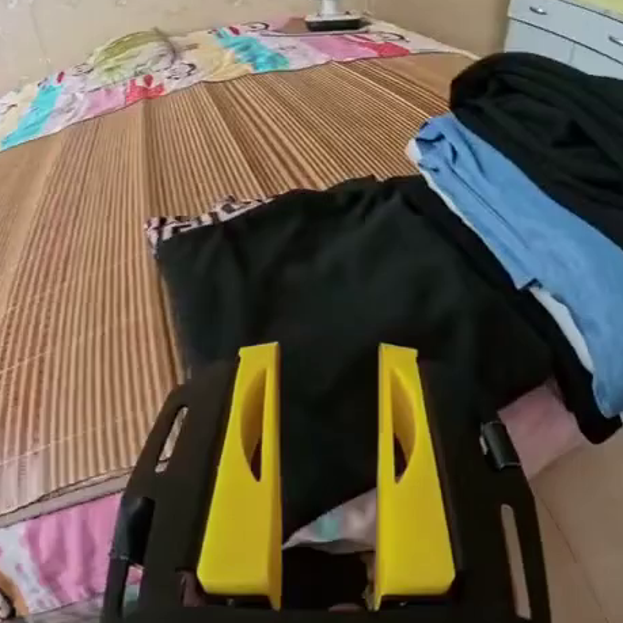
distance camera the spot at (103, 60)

Along the camera's viewing axis, the spot at (103, 60) is 1.133m out.

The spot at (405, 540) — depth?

The estimated depth of the spot at (405, 540) from the camera is 0.060m.

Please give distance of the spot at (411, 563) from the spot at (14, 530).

The segment joining the spot at (411, 563) and the spot at (14, 530) has a length of 0.314m.

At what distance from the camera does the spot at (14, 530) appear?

The spot at (14, 530) lies at roughly 0.207m from the camera.

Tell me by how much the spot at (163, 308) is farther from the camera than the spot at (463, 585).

The distance from the camera to the spot at (163, 308) exceeds that to the spot at (463, 585) by 0.306m.

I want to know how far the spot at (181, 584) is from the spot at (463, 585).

From the spot at (181, 584) to the spot at (463, 585) it is 0.050m.

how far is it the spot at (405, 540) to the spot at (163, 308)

Between the spot at (405, 540) and the spot at (163, 308), the distance is 0.342m.

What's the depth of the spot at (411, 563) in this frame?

Measured from the camera, the spot at (411, 563) is 0.056m away.

